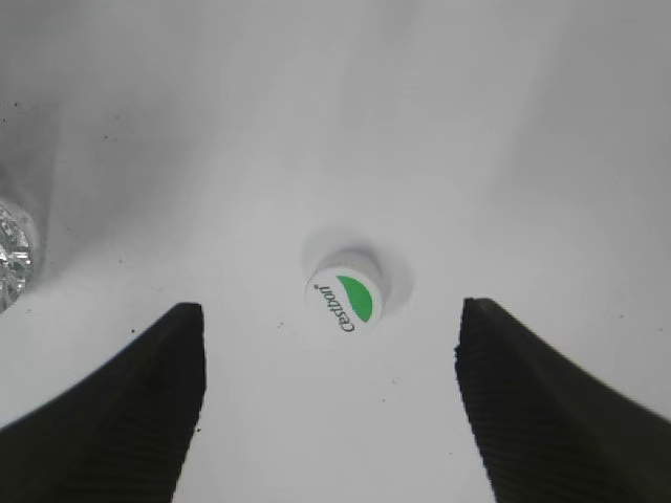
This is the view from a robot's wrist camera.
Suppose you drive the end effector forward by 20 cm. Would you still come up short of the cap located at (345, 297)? no
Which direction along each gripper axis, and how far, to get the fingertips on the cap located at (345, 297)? 0.6 cm to the right; 3.8 cm down; 8.0 cm forward
